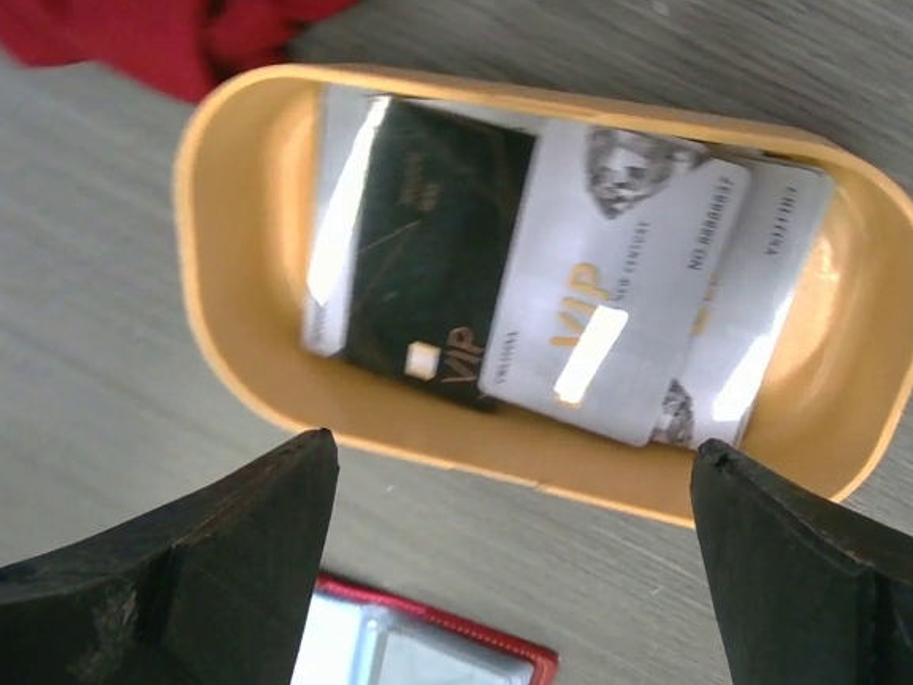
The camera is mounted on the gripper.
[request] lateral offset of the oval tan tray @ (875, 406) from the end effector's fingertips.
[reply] The left/right gap between the gripper fingers and the oval tan tray @ (875, 406) measures 90 mm right.
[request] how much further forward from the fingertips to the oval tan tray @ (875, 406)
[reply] Counting only the direction the gripper points, the oval tan tray @ (875, 406) is ahead of the jaw tips by 19 mm.
